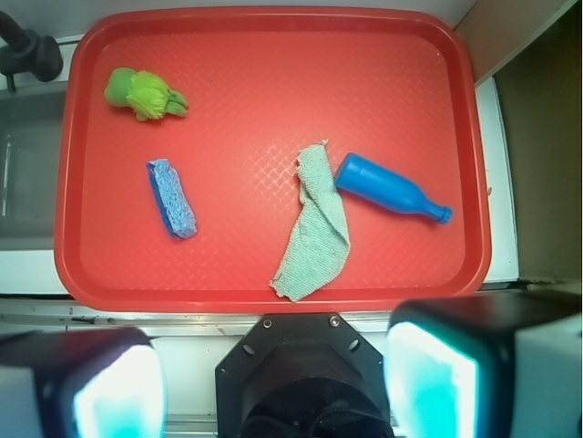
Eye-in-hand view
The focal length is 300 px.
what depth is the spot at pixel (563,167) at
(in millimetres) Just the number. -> 241
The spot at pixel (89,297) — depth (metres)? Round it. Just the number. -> 0.26
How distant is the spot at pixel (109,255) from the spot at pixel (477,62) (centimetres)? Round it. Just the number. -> 41
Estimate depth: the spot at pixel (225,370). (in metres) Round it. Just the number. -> 0.26
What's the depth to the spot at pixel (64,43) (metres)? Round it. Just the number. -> 0.30
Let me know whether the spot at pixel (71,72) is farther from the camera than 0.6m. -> Nope
